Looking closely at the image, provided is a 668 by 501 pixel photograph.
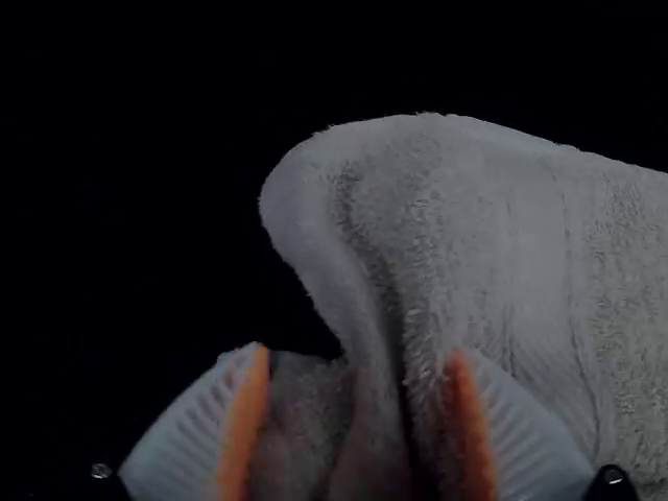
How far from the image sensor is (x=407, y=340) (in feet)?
0.414

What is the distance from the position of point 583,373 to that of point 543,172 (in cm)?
5.6

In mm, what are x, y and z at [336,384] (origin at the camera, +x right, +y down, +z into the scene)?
(-6, 27, 123)

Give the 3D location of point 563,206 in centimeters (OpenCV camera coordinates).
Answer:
(5.5, -1.5, 14.9)

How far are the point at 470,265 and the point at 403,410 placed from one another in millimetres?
39

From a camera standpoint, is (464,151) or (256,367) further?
(464,151)

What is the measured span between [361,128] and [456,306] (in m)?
0.050

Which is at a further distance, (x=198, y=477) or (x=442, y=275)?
(x=442, y=275)

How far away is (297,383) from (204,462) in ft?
0.107

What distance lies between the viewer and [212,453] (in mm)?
98

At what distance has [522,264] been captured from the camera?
0.141 metres

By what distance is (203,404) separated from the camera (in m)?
0.106

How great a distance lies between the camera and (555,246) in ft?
0.478

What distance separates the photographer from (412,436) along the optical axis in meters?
0.118

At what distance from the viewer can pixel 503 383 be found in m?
0.111

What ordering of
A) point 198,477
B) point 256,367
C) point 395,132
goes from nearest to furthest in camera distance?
point 198,477 → point 256,367 → point 395,132

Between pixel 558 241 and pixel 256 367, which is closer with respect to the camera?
pixel 256 367

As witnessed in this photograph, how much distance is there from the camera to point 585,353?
13.8cm

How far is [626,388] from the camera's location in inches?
5.34

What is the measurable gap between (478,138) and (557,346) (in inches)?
2.30

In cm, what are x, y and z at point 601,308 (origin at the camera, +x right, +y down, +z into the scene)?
(6.4, 1.3, 14.3)

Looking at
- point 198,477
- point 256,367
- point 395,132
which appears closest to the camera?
point 198,477

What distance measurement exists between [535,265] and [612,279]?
24mm
